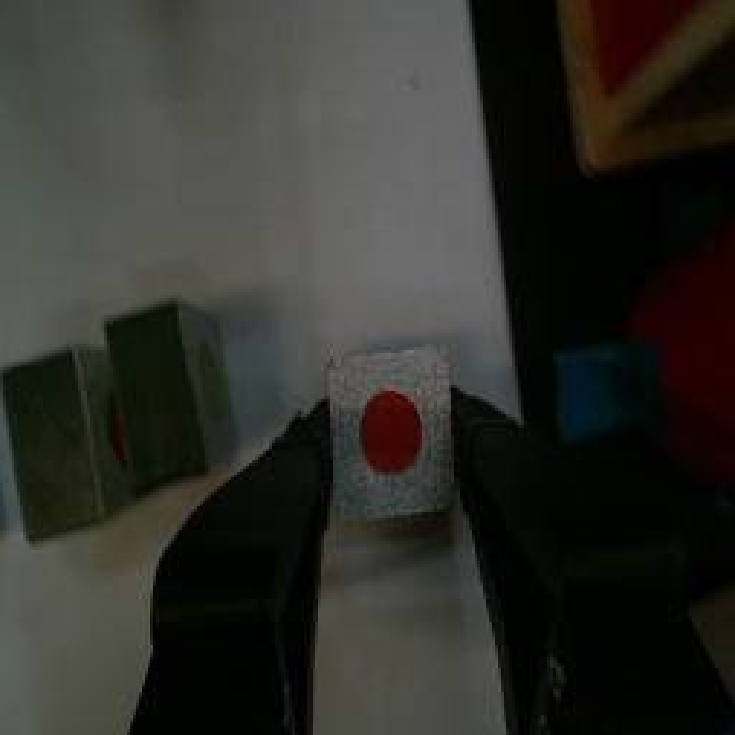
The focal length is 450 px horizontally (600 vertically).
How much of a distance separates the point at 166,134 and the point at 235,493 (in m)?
0.118

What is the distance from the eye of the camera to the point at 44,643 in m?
0.159

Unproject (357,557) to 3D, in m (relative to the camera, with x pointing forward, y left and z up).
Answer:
(0.162, 0.004, -0.051)

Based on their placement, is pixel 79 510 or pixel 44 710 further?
pixel 44 710

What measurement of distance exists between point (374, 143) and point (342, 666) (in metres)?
0.142

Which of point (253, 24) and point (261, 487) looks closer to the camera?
point (261, 487)

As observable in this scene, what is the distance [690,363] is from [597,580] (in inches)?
3.41

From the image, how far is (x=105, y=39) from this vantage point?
162mm

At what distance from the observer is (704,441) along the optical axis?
13.0cm

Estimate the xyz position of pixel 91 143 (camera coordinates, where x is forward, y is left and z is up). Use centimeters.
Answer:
(16.1, 9.9, 6.0)

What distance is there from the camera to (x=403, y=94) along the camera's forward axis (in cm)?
16.4

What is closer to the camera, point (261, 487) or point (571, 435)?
point (261, 487)

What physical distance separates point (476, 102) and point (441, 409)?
9.1cm

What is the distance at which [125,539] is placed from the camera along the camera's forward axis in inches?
6.31

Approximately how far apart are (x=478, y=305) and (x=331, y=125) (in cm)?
7.2

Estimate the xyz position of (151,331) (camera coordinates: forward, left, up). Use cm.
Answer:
(12.7, 6.1, 0.8)

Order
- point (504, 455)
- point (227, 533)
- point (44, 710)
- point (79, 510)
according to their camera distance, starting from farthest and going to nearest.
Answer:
1. point (44, 710)
2. point (79, 510)
3. point (504, 455)
4. point (227, 533)

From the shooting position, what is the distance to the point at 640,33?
5.32 inches

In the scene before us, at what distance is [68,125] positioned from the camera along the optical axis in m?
0.161

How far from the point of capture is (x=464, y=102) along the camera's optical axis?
165mm

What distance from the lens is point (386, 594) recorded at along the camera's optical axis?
162 mm

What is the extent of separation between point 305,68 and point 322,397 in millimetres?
90

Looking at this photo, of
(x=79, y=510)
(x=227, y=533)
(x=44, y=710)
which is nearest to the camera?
(x=227, y=533)
